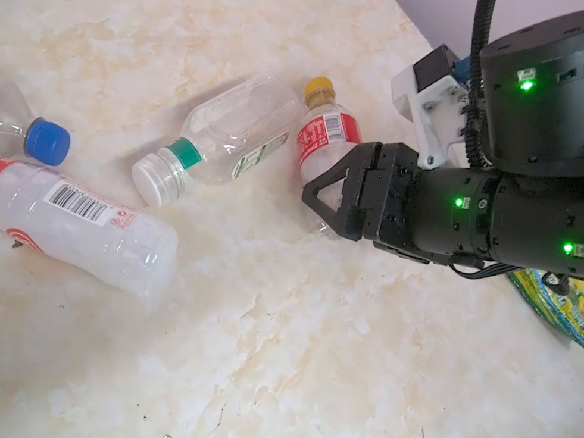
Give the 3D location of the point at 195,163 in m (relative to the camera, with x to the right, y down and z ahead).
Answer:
(-0.081, -0.042, 0.323)

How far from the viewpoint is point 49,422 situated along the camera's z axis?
0.795 feet

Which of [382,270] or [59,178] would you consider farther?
[382,270]

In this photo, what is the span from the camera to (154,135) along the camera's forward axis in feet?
1.233

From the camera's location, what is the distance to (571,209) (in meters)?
0.222

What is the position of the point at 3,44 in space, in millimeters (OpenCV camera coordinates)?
(-277, -156, 359)

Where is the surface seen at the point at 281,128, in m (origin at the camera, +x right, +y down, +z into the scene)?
(-0.013, -0.077, 0.377)

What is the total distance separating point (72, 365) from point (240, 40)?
1.228ft

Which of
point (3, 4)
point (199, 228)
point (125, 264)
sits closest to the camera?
point (125, 264)

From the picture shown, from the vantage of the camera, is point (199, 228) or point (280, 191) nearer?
point (199, 228)

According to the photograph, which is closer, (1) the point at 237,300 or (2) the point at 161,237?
(2) the point at 161,237

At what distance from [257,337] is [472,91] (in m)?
0.219

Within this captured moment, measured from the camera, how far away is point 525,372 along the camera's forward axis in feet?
1.340

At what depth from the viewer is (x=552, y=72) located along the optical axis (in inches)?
7.79

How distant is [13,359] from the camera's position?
25.0 cm

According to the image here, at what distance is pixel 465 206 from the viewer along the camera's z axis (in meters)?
0.263

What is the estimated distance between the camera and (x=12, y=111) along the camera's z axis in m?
0.286

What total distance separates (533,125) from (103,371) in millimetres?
295

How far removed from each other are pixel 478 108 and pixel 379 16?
0.408 meters

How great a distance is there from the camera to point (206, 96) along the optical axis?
0.421m

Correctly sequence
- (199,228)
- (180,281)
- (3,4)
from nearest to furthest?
(180,281) < (199,228) < (3,4)

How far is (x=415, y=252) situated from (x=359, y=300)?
0.092 meters

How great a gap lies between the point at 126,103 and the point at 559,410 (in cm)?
49.8
